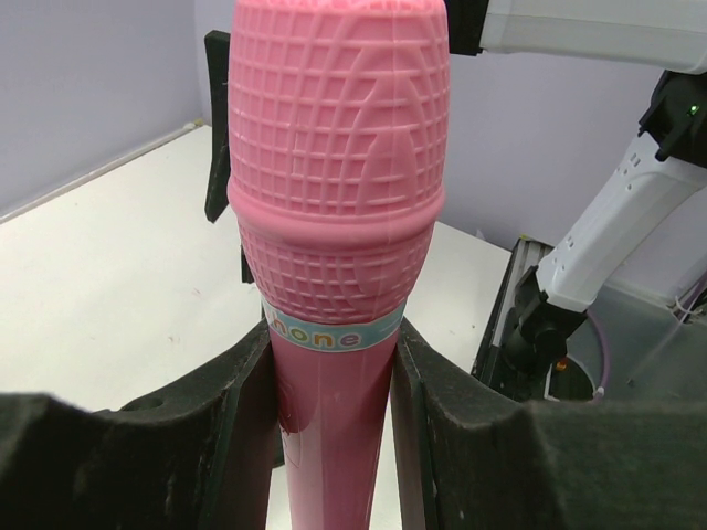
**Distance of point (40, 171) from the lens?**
27.0 in

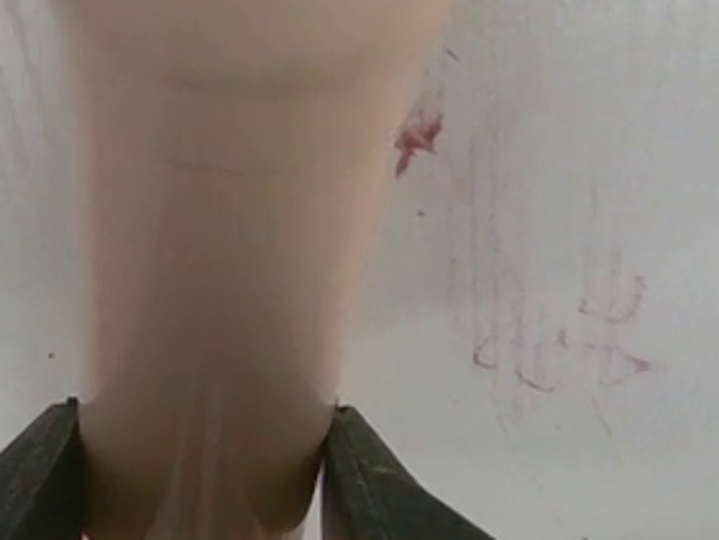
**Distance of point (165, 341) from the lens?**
4.7 in

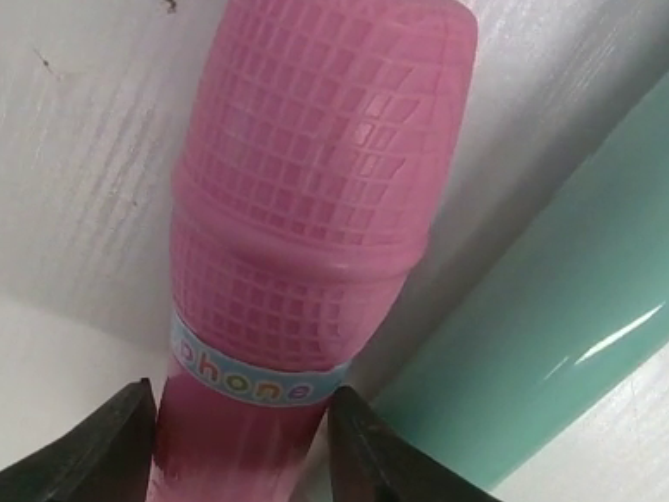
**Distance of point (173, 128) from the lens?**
5.4 in

